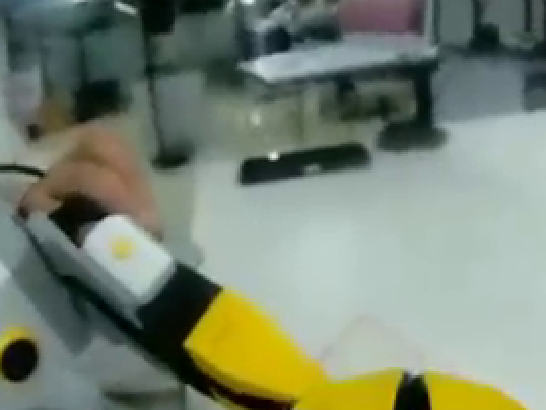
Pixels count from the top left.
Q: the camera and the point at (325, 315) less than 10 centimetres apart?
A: No.
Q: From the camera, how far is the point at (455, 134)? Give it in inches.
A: 24.7 inches.
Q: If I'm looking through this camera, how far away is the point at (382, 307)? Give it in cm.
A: 26.5 centimetres.
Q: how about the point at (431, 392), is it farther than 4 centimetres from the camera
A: Yes.
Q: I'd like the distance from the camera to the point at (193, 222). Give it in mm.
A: 449 millimetres.
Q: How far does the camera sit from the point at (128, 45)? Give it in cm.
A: 385.8 centimetres.
